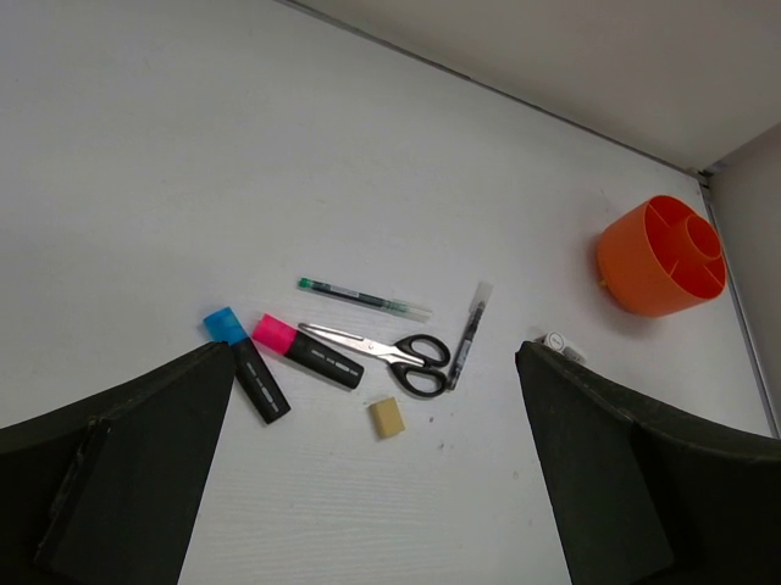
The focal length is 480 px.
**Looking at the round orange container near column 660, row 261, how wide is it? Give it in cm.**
approx. 14.6 cm

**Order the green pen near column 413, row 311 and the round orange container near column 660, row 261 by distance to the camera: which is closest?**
the green pen

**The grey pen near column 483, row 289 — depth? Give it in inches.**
approx. 21.8 in

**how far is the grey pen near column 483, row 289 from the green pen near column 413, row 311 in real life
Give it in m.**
approx. 0.103 m

